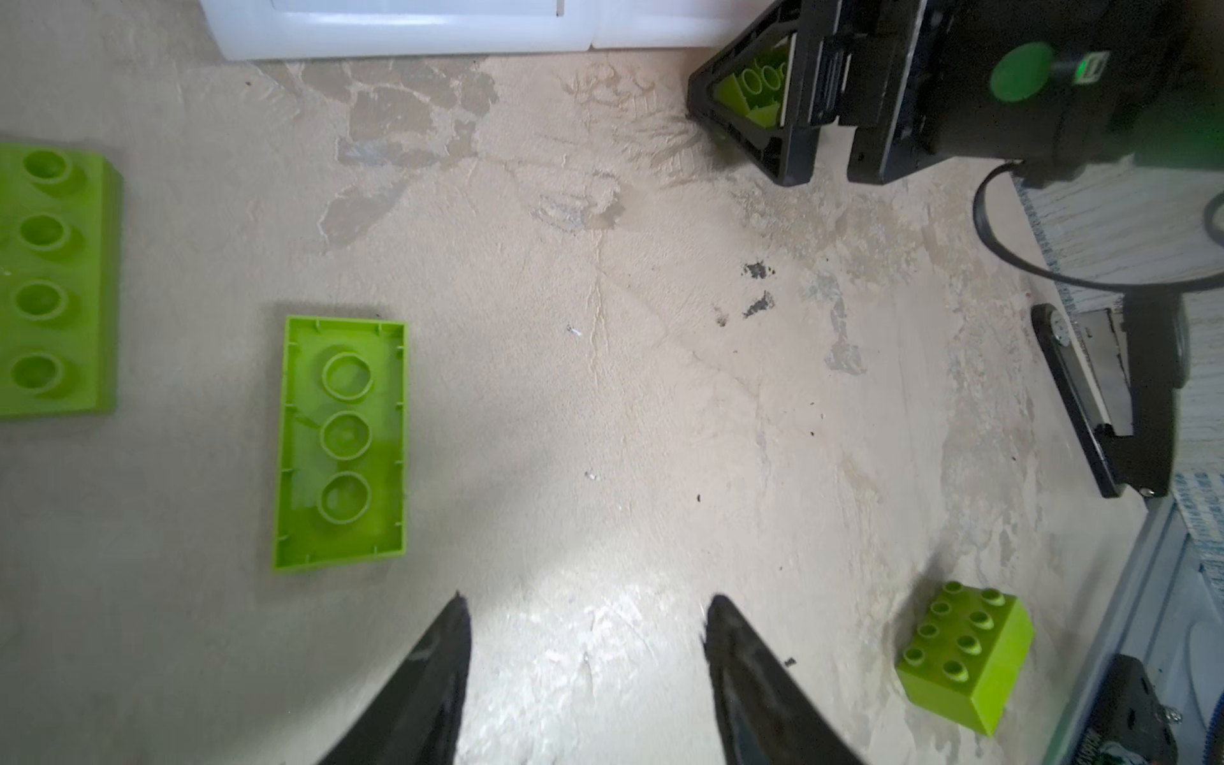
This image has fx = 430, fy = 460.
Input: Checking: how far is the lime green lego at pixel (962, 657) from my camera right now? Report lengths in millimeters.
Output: Maybe 200 millimeters.
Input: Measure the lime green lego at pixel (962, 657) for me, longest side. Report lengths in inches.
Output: Maybe 2.5 inches.
